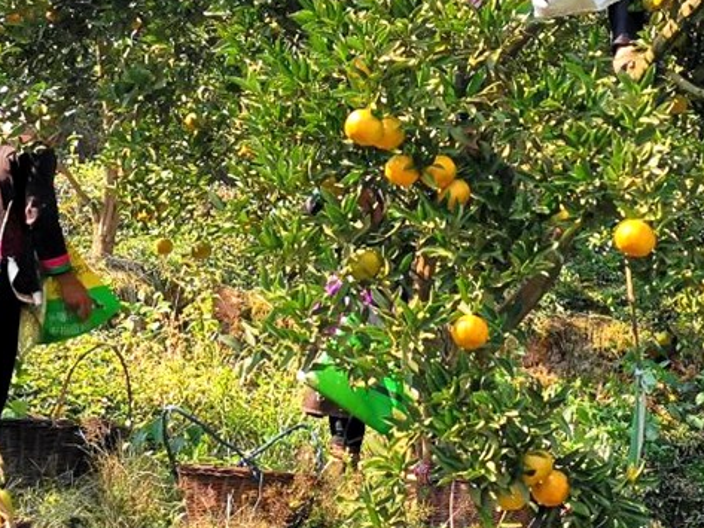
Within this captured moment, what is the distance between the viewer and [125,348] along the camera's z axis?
572 cm

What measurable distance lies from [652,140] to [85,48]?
69.0 inches

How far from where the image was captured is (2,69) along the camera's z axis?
3129mm

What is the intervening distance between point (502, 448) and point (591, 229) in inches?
19.7

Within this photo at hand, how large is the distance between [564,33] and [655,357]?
192 centimetres

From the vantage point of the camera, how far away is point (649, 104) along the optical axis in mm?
2184

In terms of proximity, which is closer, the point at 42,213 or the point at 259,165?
the point at 259,165

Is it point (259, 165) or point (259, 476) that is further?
point (259, 476)

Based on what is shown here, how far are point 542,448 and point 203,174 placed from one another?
164cm

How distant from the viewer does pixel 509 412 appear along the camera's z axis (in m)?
2.18

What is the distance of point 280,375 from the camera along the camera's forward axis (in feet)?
16.1

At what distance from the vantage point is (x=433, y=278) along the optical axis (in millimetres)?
2346

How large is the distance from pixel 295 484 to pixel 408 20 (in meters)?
2.34

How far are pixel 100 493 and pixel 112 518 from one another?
18 centimetres

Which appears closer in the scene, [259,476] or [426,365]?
[426,365]

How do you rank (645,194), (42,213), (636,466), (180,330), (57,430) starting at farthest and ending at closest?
(180,330) > (57,430) > (42,213) > (636,466) > (645,194)

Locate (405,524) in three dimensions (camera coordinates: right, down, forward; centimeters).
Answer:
(12, 56, 241)

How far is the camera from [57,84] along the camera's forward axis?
3.19 metres

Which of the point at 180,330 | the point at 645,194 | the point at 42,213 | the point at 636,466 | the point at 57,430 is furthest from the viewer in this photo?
the point at 180,330

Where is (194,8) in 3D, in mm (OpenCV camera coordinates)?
(-428, -699, 3031)

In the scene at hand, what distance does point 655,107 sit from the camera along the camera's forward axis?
94.0 inches

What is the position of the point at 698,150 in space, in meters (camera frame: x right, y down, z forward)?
(0.74, -0.24, 2.33)

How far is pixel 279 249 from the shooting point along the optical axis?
7.57ft
